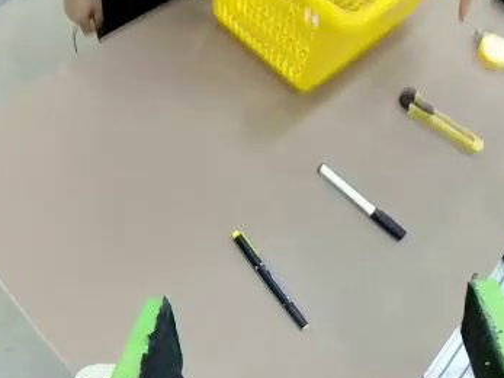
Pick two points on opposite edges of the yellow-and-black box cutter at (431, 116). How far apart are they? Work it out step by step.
Physical size ≈ 14.4 cm
Edge pixels: (401, 94), (480, 152)
Size in the image = √((480 − 401)² + (152 − 94)²) = 98 px
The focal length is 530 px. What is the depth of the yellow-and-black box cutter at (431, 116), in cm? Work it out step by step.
Distance = focal length × physical size ÷ size in the image = 530 × 14.4 ÷ 98 = 77.9 cm
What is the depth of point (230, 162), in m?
0.638
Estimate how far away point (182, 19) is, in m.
0.741
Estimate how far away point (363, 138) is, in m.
0.705
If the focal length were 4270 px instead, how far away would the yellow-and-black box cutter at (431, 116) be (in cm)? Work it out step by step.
Distance = focal length × physical size ÷ size in the image = 4270 × 14.4 ÷ 98 = 627.4 cm
